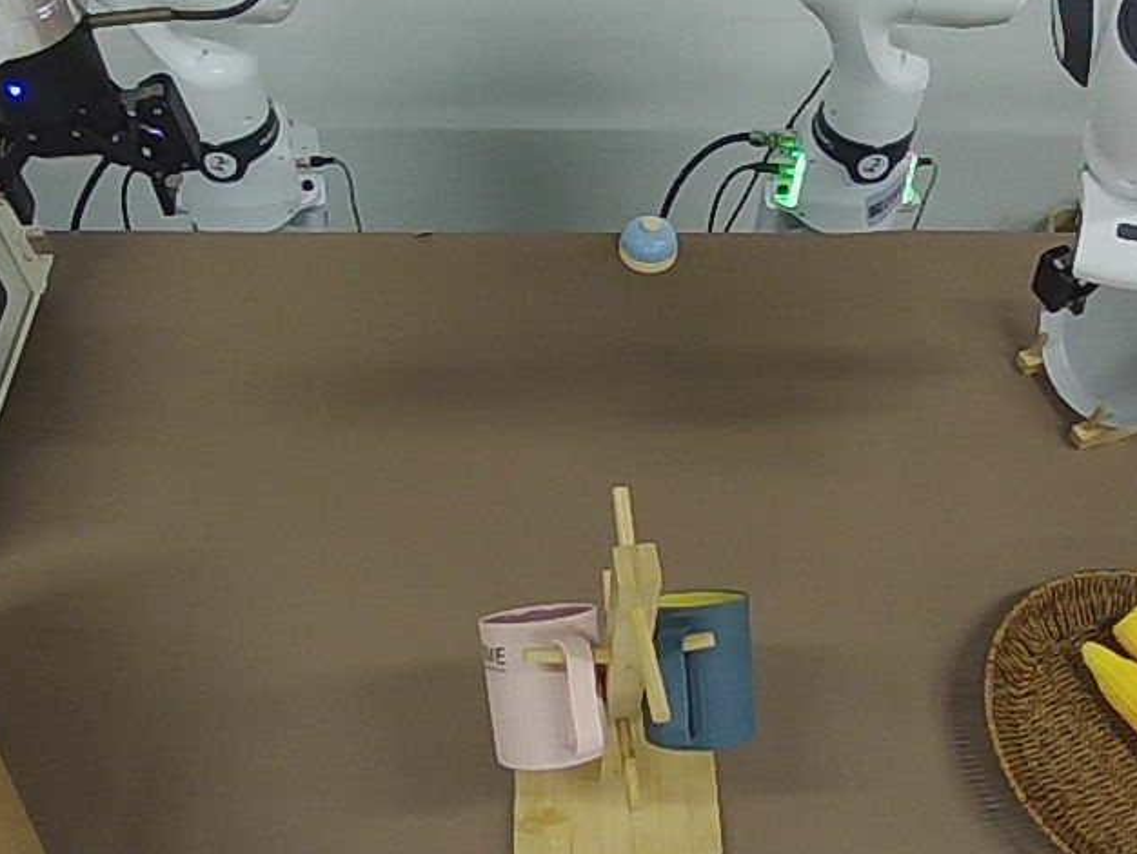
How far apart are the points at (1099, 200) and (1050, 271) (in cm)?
11.5
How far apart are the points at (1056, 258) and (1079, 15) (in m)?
0.208
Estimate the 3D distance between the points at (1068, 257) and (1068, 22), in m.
0.203
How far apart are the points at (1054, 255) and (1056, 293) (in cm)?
3.3
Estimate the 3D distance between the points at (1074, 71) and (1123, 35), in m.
0.091
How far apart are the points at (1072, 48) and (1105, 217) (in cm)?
11.2
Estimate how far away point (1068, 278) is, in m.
0.822
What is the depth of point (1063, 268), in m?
0.822
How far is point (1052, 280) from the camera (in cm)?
84.4
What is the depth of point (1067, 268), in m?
0.821
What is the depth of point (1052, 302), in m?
0.859
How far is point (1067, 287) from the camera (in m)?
0.835
